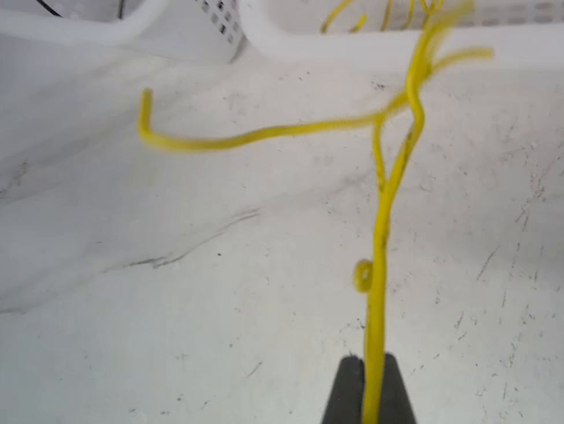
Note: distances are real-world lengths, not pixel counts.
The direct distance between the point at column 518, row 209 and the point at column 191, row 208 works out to 9.1 in.
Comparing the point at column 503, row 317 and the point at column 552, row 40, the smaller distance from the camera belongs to the point at column 552, row 40.
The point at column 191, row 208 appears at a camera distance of 12.7 in.
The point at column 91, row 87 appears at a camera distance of 16.3 in.
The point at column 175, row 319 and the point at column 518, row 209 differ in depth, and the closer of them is the point at column 518, row 209.
